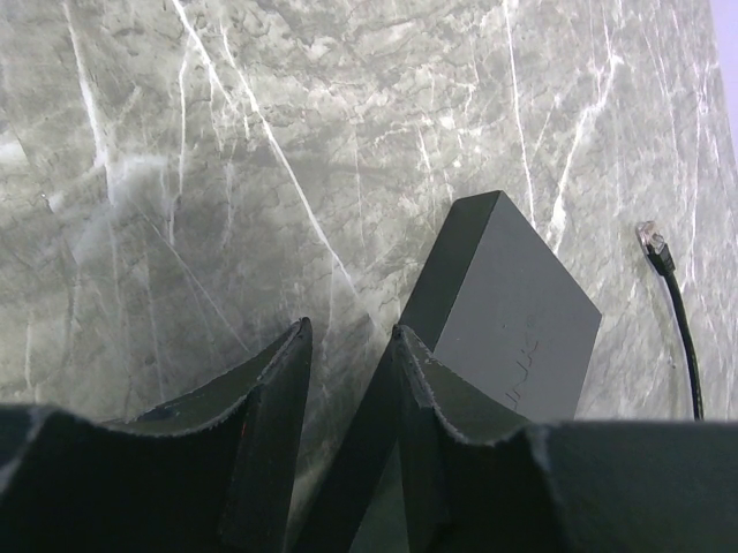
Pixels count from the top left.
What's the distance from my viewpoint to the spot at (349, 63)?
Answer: 17.1 centimetres.
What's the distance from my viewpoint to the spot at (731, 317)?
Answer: 44.6 centimetres.
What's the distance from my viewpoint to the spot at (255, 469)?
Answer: 8.3 centimetres.
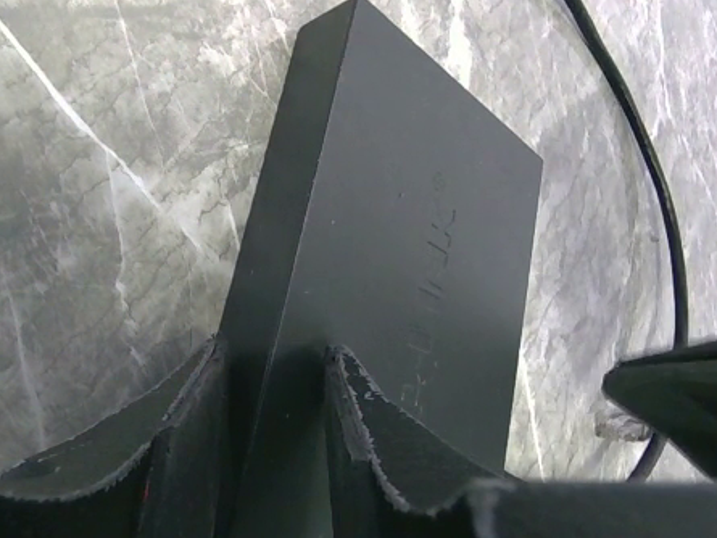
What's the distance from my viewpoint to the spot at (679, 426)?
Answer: 24.4 centimetres.
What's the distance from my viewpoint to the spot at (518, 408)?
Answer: 25.6 centimetres.
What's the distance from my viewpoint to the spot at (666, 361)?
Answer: 24.8 centimetres.
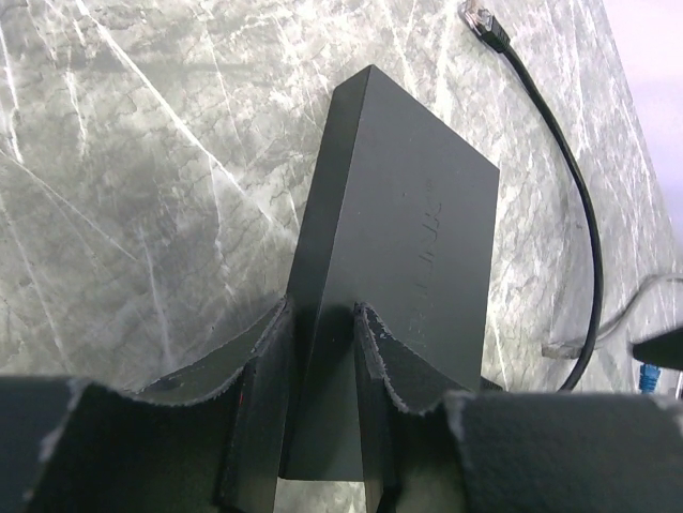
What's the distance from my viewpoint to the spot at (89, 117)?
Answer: 12.7 centimetres.
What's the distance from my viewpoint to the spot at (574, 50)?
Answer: 39.0 centimetres.
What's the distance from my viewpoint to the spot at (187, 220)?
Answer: 14.3 centimetres.
